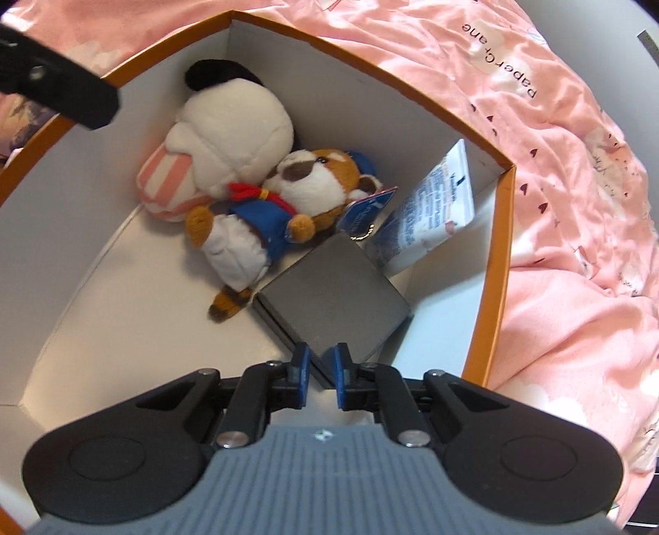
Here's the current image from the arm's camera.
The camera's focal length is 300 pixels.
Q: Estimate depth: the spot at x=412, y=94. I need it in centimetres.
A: ~16.0 centimeters.
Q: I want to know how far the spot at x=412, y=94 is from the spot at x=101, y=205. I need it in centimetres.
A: ~20.7 centimeters.
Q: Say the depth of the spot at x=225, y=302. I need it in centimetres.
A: ~18.8 centimeters.
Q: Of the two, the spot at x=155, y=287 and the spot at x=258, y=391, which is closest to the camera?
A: The spot at x=258, y=391.
